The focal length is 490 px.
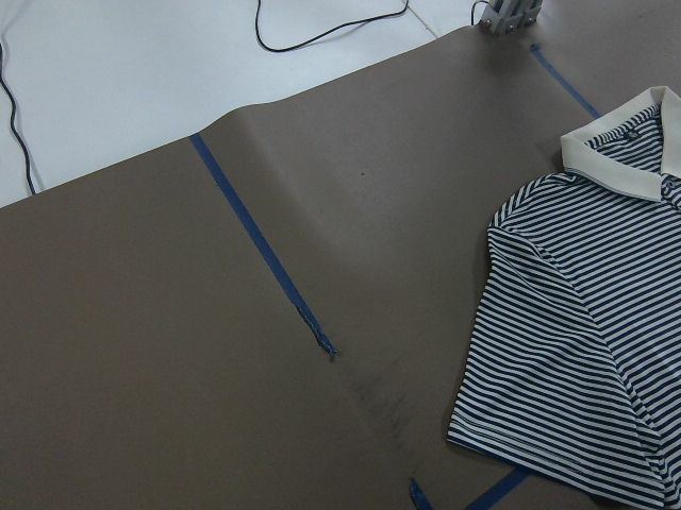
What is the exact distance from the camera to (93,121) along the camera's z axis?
0.598 m

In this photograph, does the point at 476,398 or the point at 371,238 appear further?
the point at 371,238

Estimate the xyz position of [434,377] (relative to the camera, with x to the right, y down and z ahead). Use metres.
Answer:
(0.075, 0.096, 0.396)

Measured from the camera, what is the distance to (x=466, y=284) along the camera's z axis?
0.438 meters

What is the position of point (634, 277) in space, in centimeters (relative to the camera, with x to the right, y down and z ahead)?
(26.9, 1.8, 45.3)

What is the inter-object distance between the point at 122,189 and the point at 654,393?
1.589ft

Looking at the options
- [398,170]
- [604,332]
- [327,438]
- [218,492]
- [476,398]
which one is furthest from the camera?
[398,170]

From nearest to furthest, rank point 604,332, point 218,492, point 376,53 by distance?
1. point 218,492
2. point 604,332
3. point 376,53

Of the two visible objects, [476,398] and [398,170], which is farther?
[398,170]

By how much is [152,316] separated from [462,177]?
312mm

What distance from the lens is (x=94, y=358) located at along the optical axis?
1.231 feet

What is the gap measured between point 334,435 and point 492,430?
0.122 m

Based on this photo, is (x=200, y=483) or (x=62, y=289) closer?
(x=200, y=483)

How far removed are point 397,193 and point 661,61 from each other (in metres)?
0.406

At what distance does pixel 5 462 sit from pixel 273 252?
0.800 ft

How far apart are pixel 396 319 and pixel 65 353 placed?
0.851 ft

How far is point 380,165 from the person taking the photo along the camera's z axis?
485mm

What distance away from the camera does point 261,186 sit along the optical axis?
0.458 metres

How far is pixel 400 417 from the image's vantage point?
14.94 inches

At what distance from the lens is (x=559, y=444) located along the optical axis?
380 mm

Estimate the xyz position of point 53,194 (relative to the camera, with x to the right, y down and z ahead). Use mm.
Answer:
(-251, -55, 432)

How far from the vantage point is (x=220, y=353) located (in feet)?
1.268

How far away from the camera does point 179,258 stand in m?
0.418
